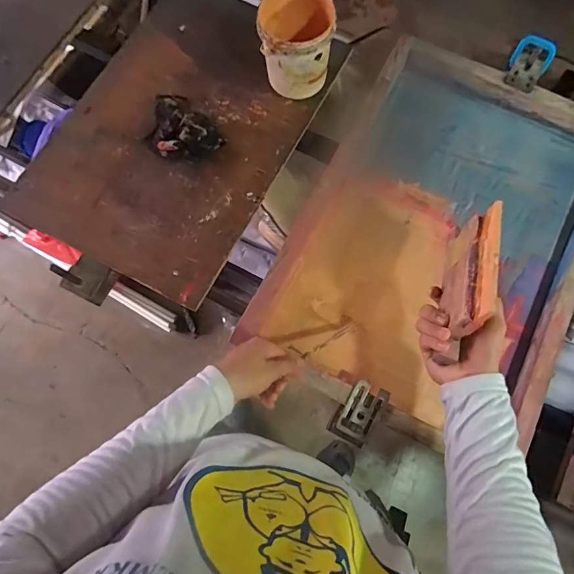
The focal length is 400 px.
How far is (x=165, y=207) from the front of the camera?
71.5 cm

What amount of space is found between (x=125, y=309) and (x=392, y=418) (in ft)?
4.037

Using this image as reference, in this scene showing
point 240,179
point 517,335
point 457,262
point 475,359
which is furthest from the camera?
point 240,179

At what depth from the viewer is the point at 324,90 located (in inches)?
31.18

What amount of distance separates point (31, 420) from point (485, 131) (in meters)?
1.786

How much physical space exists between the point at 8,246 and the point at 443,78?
173.4cm

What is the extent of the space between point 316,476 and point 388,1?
91.74 inches

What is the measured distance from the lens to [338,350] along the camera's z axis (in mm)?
621

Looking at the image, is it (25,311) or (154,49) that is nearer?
(154,49)

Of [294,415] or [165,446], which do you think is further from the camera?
[294,415]

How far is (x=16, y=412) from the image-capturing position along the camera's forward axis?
1550 mm

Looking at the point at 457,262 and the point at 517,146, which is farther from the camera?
the point at 517,146

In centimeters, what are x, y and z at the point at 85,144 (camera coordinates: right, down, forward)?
(-36.4, -25.6, 75.2)

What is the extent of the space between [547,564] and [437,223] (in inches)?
19.55

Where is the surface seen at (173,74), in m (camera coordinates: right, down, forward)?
(-0.217, -0.409, 0.799)

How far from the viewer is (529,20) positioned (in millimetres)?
920

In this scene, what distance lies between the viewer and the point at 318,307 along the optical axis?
0.638 meters

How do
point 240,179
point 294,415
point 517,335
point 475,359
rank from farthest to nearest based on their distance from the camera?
point 294,415, point 240,179, point 517,335, point 475,359

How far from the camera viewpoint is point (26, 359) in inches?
61.04

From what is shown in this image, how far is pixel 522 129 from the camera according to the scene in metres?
0.734

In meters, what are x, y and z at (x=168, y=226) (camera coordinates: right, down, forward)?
(-0.204, -0.104, 0.706)

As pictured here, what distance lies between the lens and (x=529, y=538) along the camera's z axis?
350mm

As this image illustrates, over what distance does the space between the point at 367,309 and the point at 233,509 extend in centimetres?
38.2
